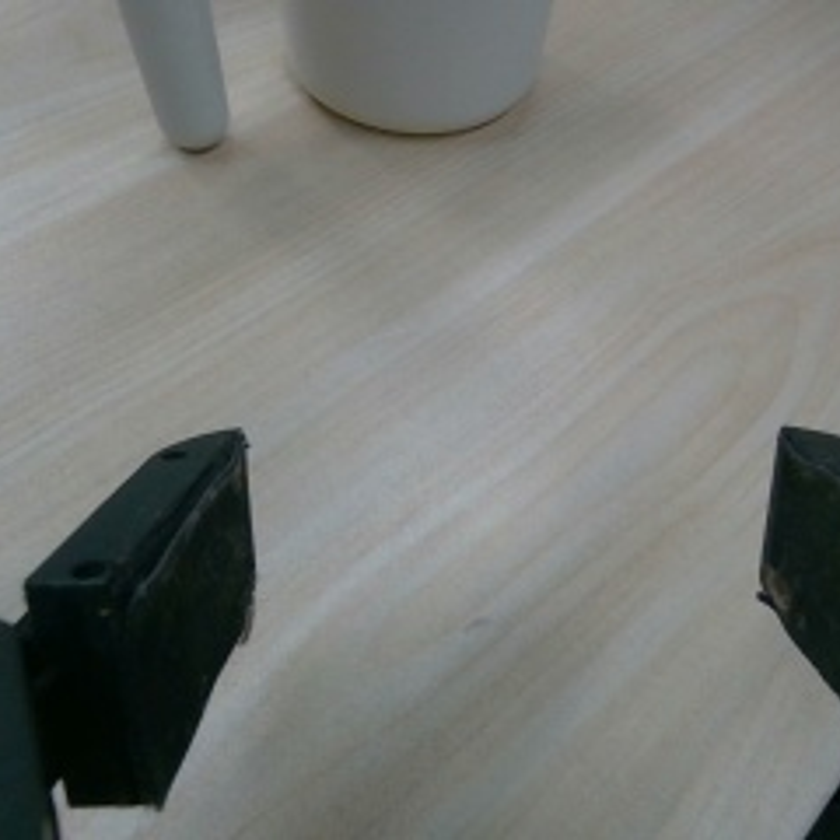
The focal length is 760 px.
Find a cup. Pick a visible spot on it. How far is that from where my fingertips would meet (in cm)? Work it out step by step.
Where the fingertips would meet: at (516, 470), depth: about 11.4 cm
Cup: at (418, 64), depth: about 18.2 cm
Ahead = object depth - fingertip depth = 18.2 - 11.4 = 6.8 cm
Right of the fingertips: about -1.8 cm
Down from the fingertips: about -9.3 cm
Total distance = sqrt(ahead^2 + right^2 + down^2) = sqrt(6.8^2 + (-1.8)^2 + (-9.3)^2) = 11.7 cm
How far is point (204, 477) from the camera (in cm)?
8.5
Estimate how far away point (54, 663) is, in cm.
6.6
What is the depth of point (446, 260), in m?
0.178
